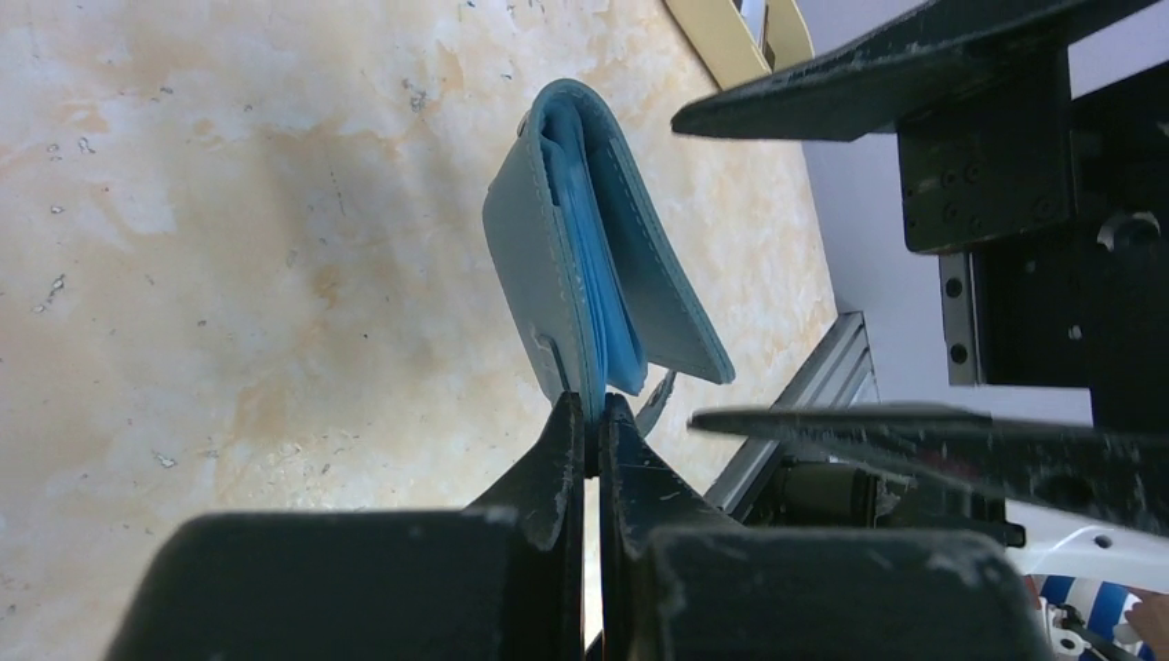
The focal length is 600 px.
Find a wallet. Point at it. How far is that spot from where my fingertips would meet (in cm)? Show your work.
Where the fingertips would meet: at (594, 408), depth ≈ 14.9 cm
Wallet: at (603, 302), depth ≈ 12.5 cm
Forward = object depth − fingertip depth = 12.5 − 14.9 = -2.4 cm
Right of the fingertips ≈ 0.2 cm
Down from the fingertips ≈ -2.5 cm
Total distance = √(forward² + right² + down²) = √((-2.4)² + 0.2² + (-2.5)²) = 3.5 cm
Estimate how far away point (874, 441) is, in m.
0.135
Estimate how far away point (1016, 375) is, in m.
0.169
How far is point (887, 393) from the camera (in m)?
0.721
